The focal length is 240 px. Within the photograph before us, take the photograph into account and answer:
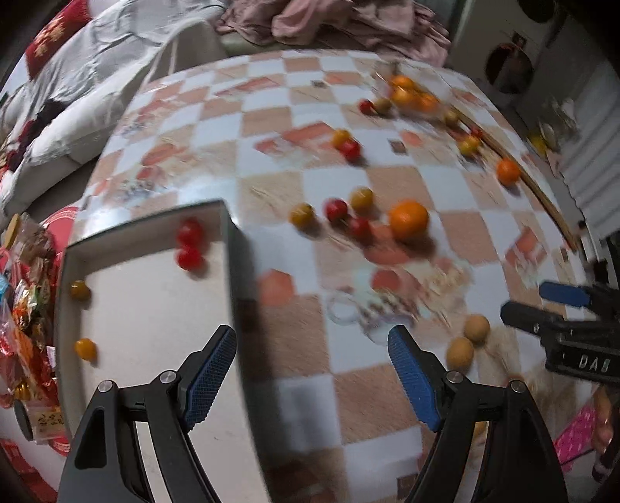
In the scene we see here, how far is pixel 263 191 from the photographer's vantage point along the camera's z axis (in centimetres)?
22.4

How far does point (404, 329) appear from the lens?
4.13 inches

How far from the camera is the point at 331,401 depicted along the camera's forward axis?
0.152 metres

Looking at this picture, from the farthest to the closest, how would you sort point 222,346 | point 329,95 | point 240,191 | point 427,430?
point 329,95 > point 240,191 > point 427,430 > point 222,346

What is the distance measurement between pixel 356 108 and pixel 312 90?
0.078 meters

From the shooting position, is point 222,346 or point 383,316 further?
point 383,316

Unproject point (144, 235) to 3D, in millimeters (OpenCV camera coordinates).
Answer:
(-157, -18, 188)

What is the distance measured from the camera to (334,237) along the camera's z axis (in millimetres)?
205

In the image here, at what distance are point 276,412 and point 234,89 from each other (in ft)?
1.409

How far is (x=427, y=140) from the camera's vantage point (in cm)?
26.5

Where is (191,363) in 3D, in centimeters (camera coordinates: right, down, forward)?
(-4.6, 4.3, 7.8)

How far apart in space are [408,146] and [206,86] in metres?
0.351

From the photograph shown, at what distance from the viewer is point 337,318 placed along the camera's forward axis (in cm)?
17.8

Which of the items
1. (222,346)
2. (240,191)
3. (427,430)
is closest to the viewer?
(222,346)

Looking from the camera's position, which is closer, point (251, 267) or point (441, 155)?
point (251, 267)

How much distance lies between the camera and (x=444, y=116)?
0.917ft

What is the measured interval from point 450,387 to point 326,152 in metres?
0.242

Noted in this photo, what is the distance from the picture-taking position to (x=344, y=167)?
23.8cm

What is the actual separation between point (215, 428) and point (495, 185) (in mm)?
408

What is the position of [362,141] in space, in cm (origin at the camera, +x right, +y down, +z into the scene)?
(6.1, -13.1, 25.7)

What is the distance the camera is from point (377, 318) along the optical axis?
0.178 m

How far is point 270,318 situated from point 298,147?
0.601 ft

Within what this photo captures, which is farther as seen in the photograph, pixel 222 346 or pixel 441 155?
pixel 441 155
